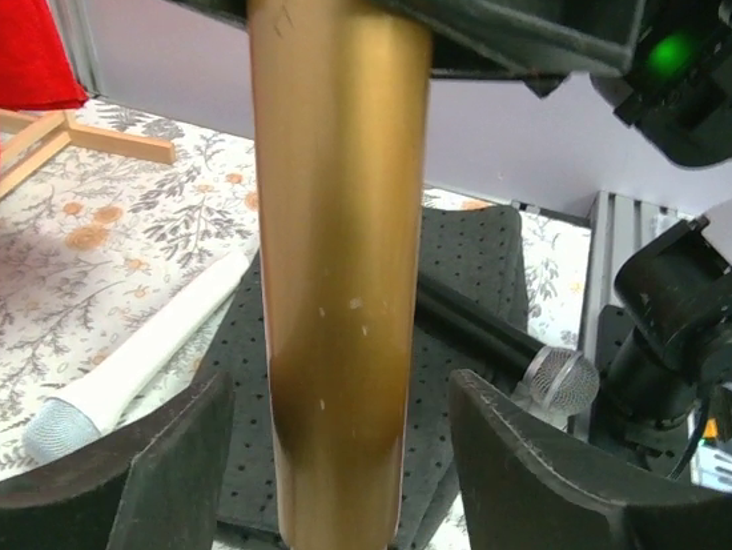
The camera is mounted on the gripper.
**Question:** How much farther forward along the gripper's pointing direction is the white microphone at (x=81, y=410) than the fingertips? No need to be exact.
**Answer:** Close to 10cm.

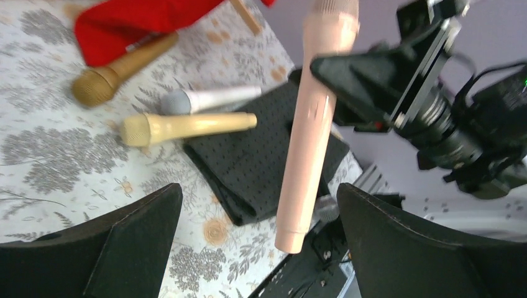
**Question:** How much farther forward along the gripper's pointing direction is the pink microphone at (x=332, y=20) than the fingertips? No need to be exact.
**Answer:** Close to 14cm.

